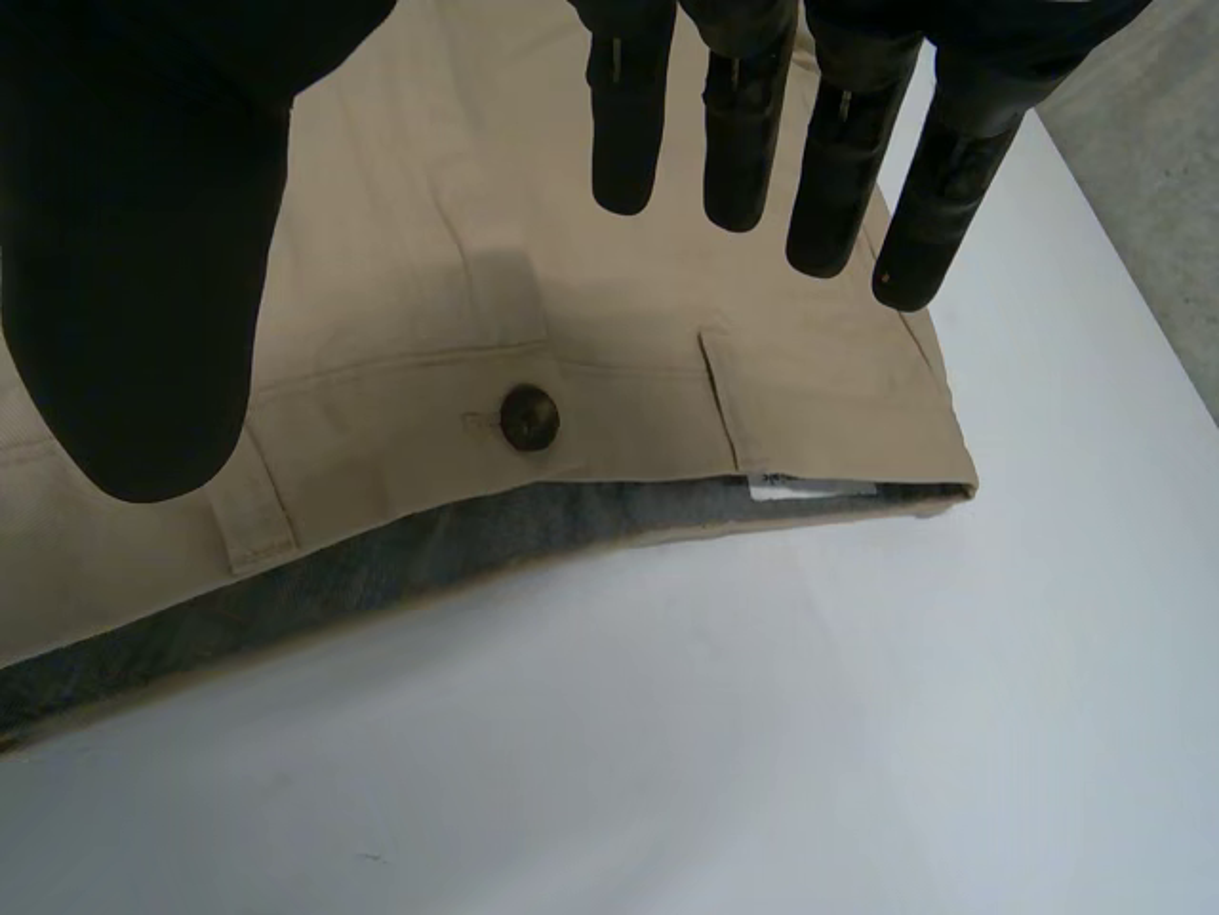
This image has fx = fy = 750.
Input: If you average the pixel positions of the small white label at <768, 487> and the dark button at <526, 414>, is the result to the right or left of the small white label at <768, 487>?
Output: left
Input: Which way, left or right in the image, would the dark button at <526, 414> be shoved if the small white label at <768, 487> were pushed straight into it?
Output: left
